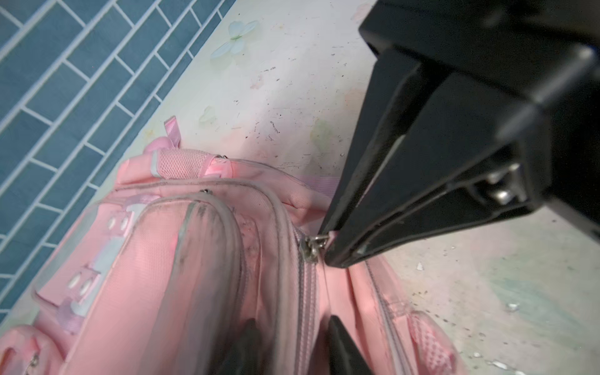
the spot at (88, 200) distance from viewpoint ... 16.7 inches.
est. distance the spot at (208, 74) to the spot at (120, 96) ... 6.9 inches.
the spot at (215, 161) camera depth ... 8.3 inches.
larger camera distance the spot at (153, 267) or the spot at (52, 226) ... The spot at (52, 226).
